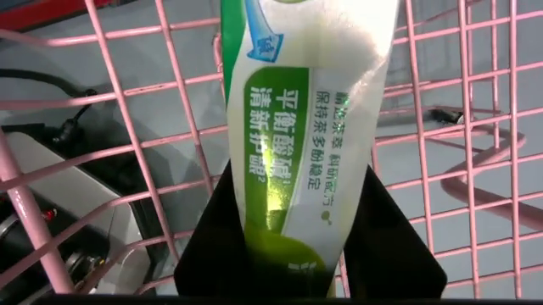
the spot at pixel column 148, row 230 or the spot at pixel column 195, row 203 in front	the spot at pixel column 148, row 230
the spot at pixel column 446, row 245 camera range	78.5 centimetres
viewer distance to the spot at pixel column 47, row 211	52.5 centimetres
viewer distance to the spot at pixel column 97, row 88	69.9 centimetres
